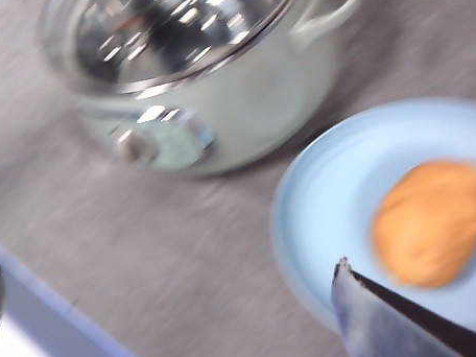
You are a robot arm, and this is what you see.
Looking at a transparency of this image from the side where it reads correctly, is the lid to the right or left? left
If the camera were level and pointing due north, would the lid be toward the east or west? west
